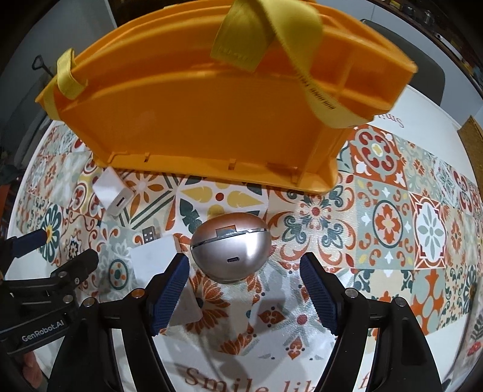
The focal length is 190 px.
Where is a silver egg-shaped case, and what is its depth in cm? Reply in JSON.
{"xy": [231, 245], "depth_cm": 13.0}
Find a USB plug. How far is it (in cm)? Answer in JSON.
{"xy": [151, 253], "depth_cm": 14.1}
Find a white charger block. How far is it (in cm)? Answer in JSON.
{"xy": [113, 191], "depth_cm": 15.7}
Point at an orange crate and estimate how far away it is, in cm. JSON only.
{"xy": [211, 114], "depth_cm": 10.7}
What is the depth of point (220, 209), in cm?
17.1
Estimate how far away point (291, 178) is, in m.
0.16
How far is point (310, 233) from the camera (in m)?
0.16
